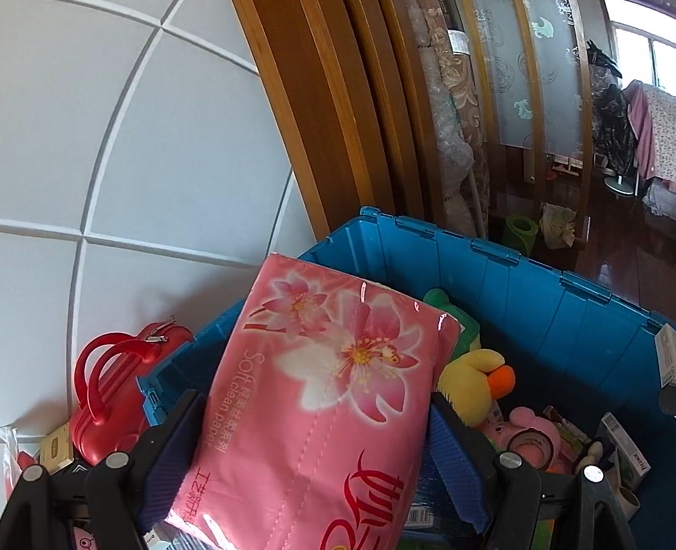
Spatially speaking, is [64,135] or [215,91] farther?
[215,91]

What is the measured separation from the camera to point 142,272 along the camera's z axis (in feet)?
1.732

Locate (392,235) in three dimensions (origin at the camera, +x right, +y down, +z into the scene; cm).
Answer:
(8.0, -5.8, 46.4)

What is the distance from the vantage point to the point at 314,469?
0.277ft

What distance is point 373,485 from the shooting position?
0.084 metres

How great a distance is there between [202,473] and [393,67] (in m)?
0.857

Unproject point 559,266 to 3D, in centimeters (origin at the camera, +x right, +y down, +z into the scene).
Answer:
(96.6, -6.2, 116.1)

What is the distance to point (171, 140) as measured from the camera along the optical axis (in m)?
0.507

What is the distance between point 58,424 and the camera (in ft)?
1.349

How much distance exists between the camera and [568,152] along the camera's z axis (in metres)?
1.014

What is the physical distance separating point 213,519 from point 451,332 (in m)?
0.109

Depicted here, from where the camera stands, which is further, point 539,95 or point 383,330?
point 539,95

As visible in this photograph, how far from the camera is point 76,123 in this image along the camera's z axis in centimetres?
36.1

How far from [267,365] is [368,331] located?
37 millimetres

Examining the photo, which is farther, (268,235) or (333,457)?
(268,235)

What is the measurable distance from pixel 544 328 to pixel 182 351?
44.1 centimetres

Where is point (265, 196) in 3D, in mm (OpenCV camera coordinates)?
(-162, -180, 703)

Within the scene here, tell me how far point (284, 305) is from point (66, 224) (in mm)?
525

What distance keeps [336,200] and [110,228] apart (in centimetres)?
47.4

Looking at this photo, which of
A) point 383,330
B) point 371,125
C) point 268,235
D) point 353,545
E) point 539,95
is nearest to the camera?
point 353,545

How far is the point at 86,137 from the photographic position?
38.2 cm

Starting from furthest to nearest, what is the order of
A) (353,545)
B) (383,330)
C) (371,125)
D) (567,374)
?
(371,125) > (567,374) > (383,330) > (353,545)

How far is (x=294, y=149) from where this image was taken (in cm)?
62.5
